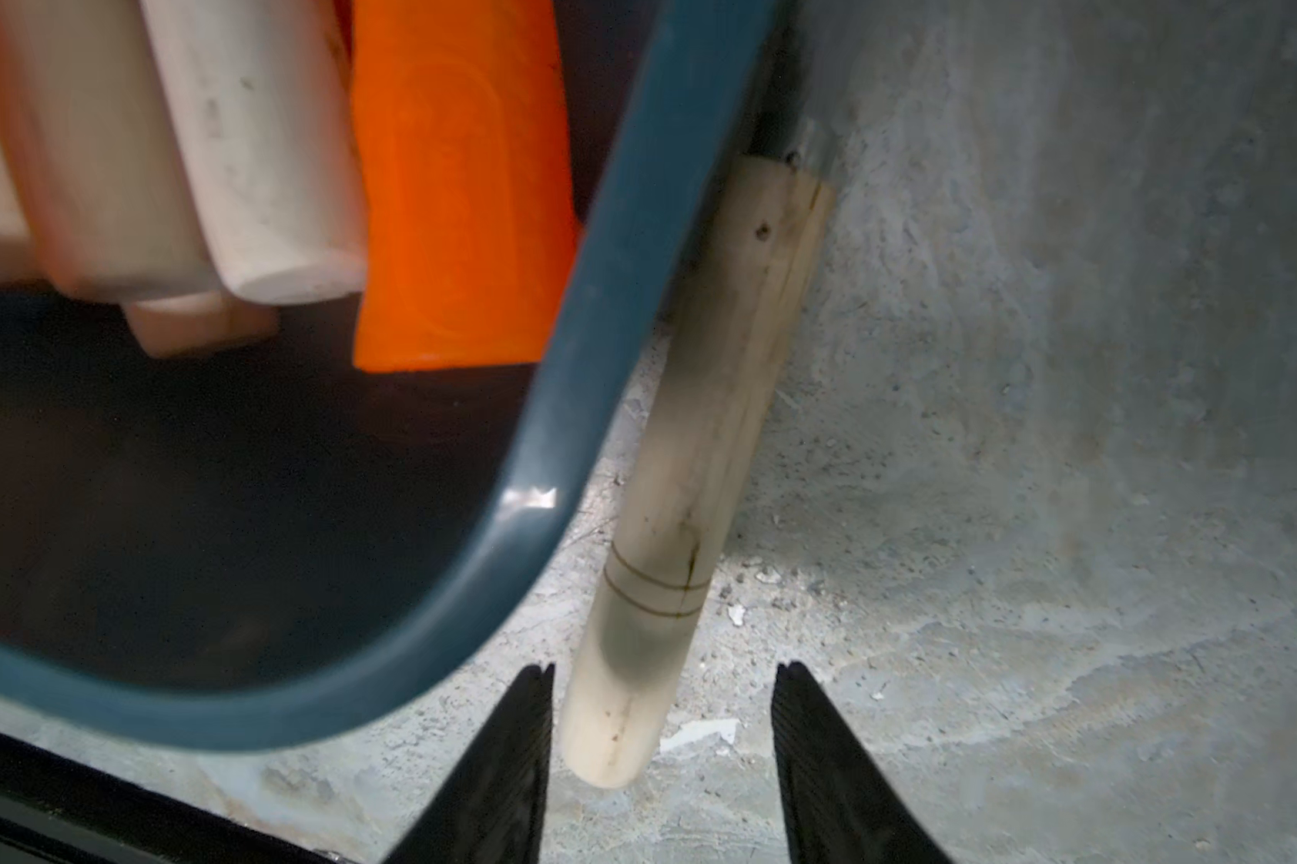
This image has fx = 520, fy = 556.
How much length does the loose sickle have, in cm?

12.4 cm.

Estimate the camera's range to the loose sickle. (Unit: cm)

9.9 cm.

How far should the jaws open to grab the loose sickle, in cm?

2.2 cm.

